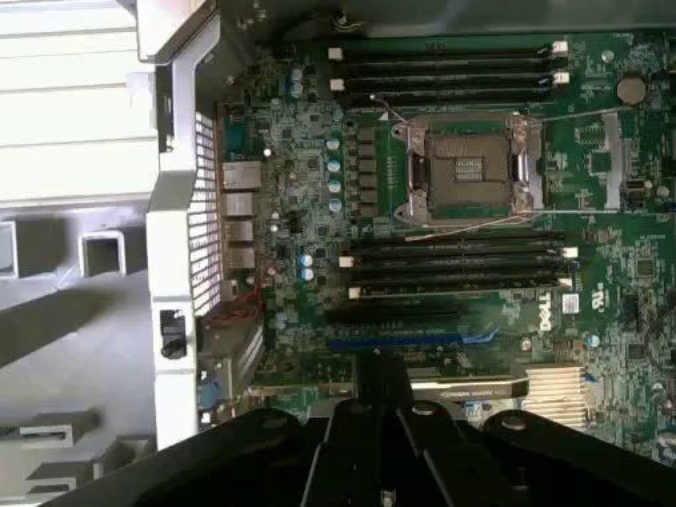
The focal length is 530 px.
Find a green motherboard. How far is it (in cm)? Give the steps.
Location: (332, 116)
Opposite edges: (255, 257), (675, 247)
Apparent size = √((675 - 255)² + (257 - 247)²) = 420 px
Real size ≈ 29.1 cm
Depth = focal length × real size / apparent size = 530 × 29.1 / 420 = 36.7 cm
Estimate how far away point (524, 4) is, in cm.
30.7
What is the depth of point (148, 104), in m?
0.22
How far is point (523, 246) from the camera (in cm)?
35.8
